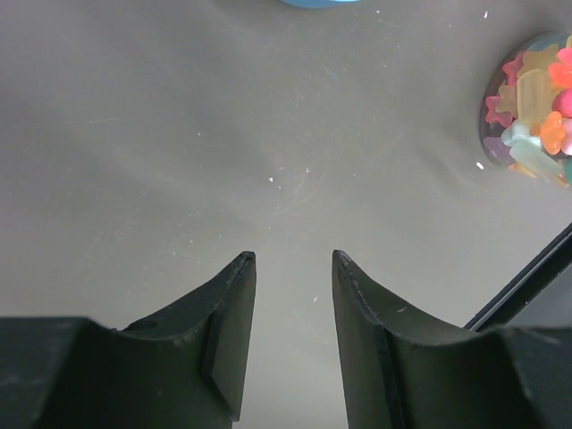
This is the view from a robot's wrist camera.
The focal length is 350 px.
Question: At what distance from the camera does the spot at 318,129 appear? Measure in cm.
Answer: I'd say 18.9 cm.

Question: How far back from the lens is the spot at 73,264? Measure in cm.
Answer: It's roughly 18.1 cm from the lens.

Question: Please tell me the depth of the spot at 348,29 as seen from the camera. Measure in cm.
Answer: 17.3 cm or so.

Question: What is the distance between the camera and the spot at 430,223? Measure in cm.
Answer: Estimated at 24.1 cm.

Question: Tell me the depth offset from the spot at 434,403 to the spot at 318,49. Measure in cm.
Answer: Around 12.4 cm deeper.

